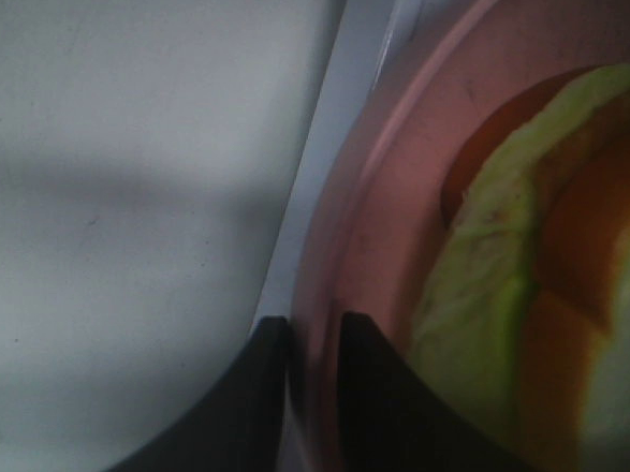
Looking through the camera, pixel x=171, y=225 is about 19 cm away.
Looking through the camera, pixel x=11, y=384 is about 18 cm away.
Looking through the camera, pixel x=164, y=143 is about 18 cm away.
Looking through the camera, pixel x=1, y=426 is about 18 cm away.
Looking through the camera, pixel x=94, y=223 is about 17 cm away.
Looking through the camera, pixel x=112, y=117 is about 17 cm away.
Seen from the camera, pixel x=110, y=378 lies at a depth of 19 cm.
